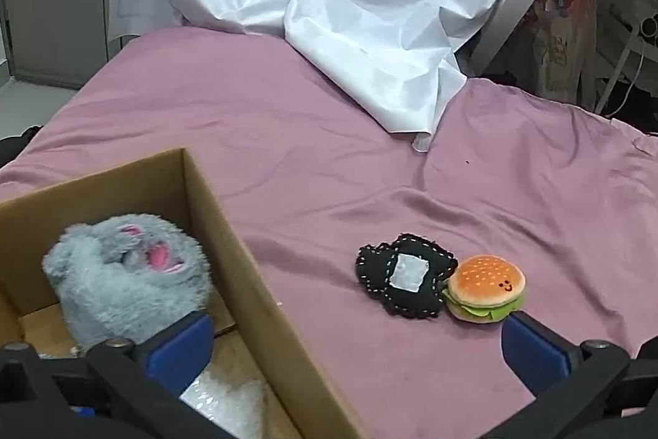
<question>Is the black felt toy at 403,274 on the right-hand or left-hand side of the pink bed cover at 574,195 in this picture?</question>
<answer>left</answer>
<question>Can you confirm whether the black felt toy at 403,274 is wider than 9.2 cm? Yes or no?</question>
<answer>no</answer>
<question>Seen from the camera, does the pink bed cover at 574,195 have to move closer or farther to get over to the grey plush toy at 126,277?</question>
<answer>closer</answer>
<question>The grey plush toy at 126,277 is the goal: which vertical direction on screen gets the pink bed cover at 574,195 there?</question>
<answer>down</answer>
<question>To end up at the cardboard box at 8,300, should the grey plush toy at 126,277 be nudged left or right?</question>
<answer>left</answer>
<question>What depth direction, closer to the camera or farther from it, takes the cardboard box at 8,300 to the pink bed cover at 574,195?</question>
<answer>farther</answer>
